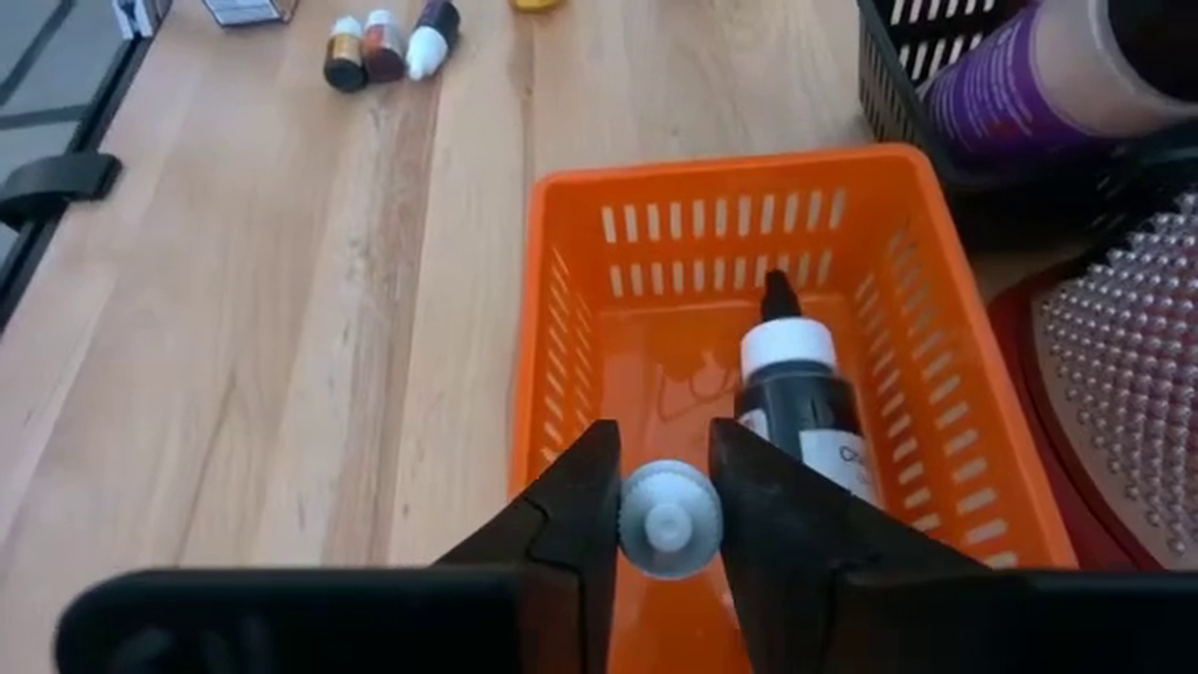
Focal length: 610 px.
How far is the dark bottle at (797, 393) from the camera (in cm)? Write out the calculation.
Actual size ~ 3.0 cm
Endpoints: (736, 407), (847, 382)
Size in pixels = sqrt((847 - 736)**2 + (407 - 382)**2) = 114 px
Depth = focal length * actual size / size in pixels = 610 * 3.0 / 114 = 16.1 cm
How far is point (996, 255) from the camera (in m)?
0.210
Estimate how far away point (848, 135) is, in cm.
25.1
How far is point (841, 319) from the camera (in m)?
0.205
